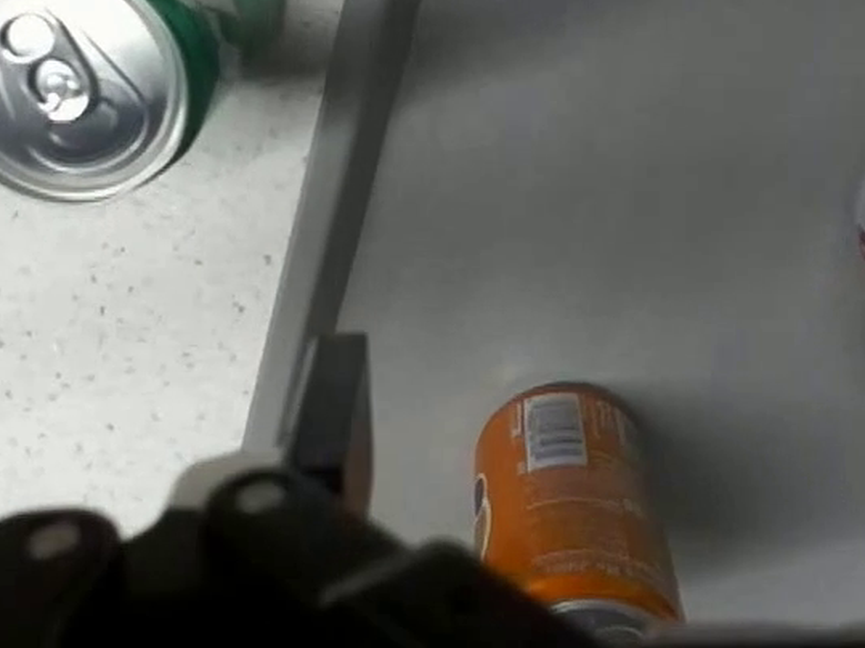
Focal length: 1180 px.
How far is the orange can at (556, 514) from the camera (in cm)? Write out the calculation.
True size ≈ 5.2 cm
Endpoints: (474, 531), (647, 497)
Apparent size = sqrt((647 - 474)^2 + (531 - 497)^2) = 176 px
Distance from the camera = focal length * true size / apparent size = 1180 * 5.2 / 176 = 34.9 cm
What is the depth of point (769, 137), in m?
0.355
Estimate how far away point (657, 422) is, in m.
0.398
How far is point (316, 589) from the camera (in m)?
0.099
